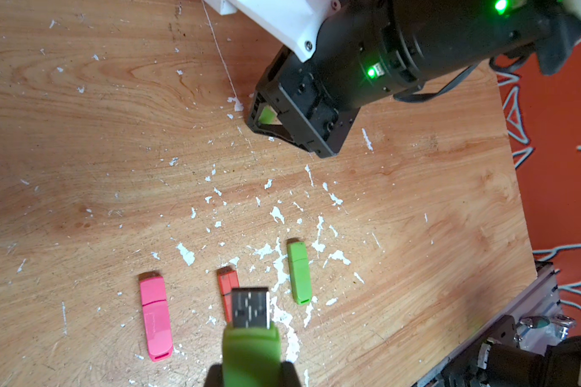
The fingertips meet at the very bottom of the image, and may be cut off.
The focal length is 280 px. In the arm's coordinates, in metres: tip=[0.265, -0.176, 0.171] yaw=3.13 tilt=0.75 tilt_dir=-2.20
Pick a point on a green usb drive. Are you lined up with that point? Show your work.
Green usb drive: pixel (296, 249)
Spot straight below the gripper: (255, 377)
Offset right in the image ≈ 0.124 m
Offset up in the image ≈ 0.043 m
Image right, in the arm's axes = (cos(yaw), sin(yaw)) = (cos(3.13), sin(3.13)) = (-1.000, 0.012)
Image up, in the arm's axes = (-sin(yaw), cos(yaw)) = (-0.012, -1.000)
Move = offset right * image right + offset up * image up = 0.124 * (-1.000, 0.012) + 0.043 * (-0.012, -1.000) = (-0.125, -0.042) m
New position = tip + move = (0.265, -0.176) + (-0.125, -0.042) = (0.140, -0.218) m
Length of the move = sqrt((-0.125)^2 + (-0.042)^2) = 0.132 m
Lined up (within 0.02 m)? 0.132 >= 0.02, so no
